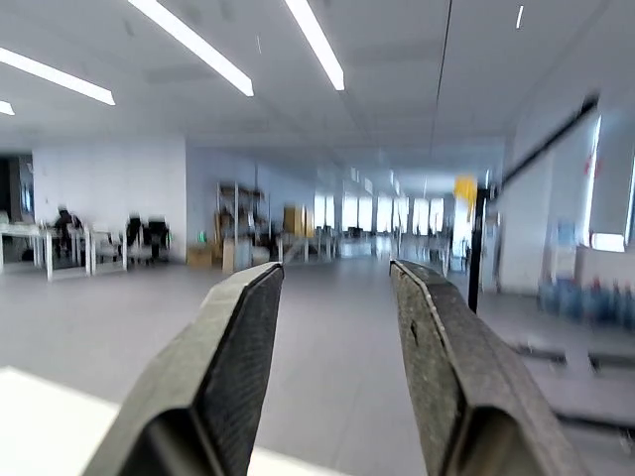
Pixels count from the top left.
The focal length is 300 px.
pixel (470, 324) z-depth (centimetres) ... 6.2
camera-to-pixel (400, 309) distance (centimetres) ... 8.6
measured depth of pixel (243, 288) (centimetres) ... 7.1
